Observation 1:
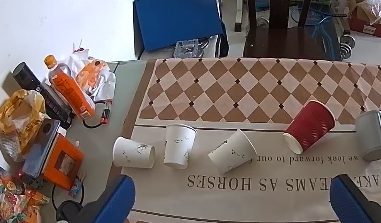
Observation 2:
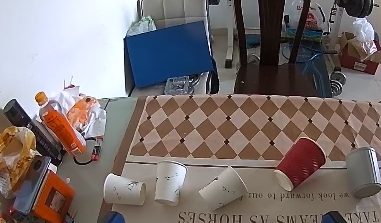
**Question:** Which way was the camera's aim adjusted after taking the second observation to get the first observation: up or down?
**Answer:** Down.

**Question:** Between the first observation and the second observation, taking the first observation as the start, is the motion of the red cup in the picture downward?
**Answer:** Yes.

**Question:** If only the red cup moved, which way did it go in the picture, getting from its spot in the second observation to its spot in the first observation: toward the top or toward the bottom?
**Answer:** Toward the top.

